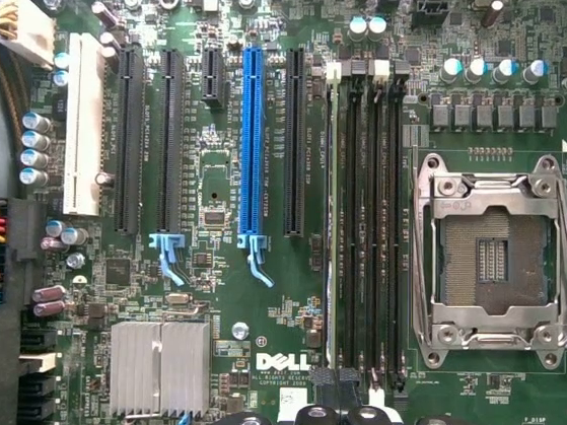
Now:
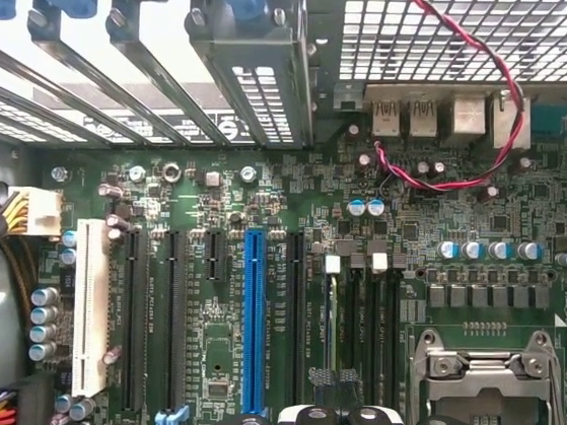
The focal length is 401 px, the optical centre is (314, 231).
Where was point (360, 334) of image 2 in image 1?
[362, 159]
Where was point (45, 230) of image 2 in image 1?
[36, 47]
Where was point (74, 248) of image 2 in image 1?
[67, 70]
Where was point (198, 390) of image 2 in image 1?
[194, 218]
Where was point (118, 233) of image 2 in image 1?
[112, 53]
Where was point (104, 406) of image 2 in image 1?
[97, 236]
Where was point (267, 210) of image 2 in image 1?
[266, 36]
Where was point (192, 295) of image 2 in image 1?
[188, 122]
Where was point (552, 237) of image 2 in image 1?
[558, 62]
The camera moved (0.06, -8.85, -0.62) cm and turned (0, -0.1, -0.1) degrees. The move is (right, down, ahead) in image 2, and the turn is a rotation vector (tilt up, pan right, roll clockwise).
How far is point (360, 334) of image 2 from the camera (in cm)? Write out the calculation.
Same point in image 1: (362, 159)
Lens distortion: small
Corrected for the turn = (362, 159) rotated by (0, 0.1, 0.1) degrees = (363, 159)
Parallax in y = 159 - 334 = -175 px
Pixels from centre = 159 - 231 = -72 px
Depth = (focal length · move down - pixels from centre · move ahead) / parallax = (401 · (-8.85) - (-72) · (-0.62)) / (-175) = (-3548.85 - 44.64) / (-175) = -3593.49 / (-175) = 20.5 cm
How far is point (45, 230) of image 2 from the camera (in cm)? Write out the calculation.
Same point in image 1: (36, 47)
Lens distortion: small
Corrected for the turn = (36, 47) rotated by (0, 0.1, 0.1) degrees = (37, 47)
Parallax in y = 47 - 230 = -183 px
Pixels from centre = 47 - 231 = -184 px
Depth = (focal length · move down - pixels from centre · move ahead) / parallax = (401 · (-8.85) - (-184) · (-0.62)) / (-183) = (-3548.85 - 114.08) / (-183) = -3662.93 / (-183) = 20.0 cm
